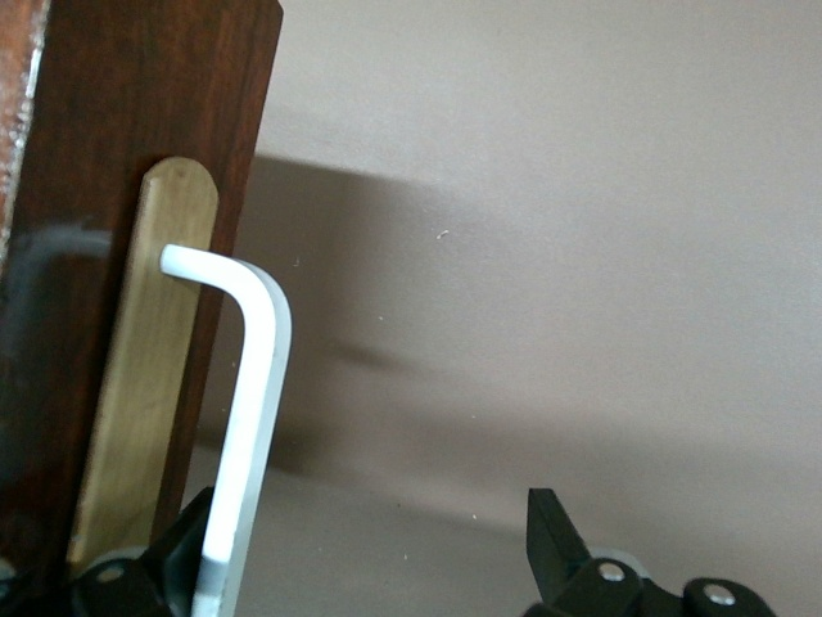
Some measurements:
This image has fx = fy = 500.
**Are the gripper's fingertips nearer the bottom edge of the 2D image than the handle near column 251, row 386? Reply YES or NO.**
YES

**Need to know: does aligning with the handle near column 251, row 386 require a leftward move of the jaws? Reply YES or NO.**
YES

